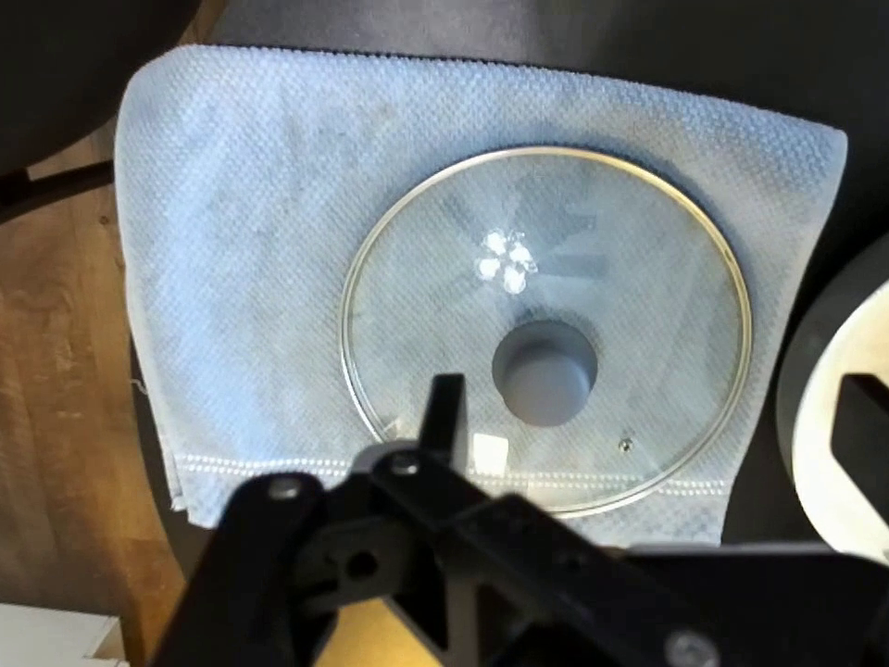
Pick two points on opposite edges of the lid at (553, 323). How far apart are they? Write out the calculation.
Physical size ≈ 25.9 cm
Edges: (368, 237), (731, 406)
Size in the image = √((731 - 368)² + (406 - 237)²) = 400 px
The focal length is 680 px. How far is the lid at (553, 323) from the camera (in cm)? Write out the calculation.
Distance = focal length · physical size / size in the image = 680 · 25.9 / 400 = 44.0 cm
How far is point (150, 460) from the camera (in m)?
0.497
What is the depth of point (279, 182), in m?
0.398
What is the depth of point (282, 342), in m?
0.443
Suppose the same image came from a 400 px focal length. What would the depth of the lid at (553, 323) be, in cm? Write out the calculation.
Distance = focal length · physical size / size in the image = 400 · 25.9 / 400 = 25.9 cm
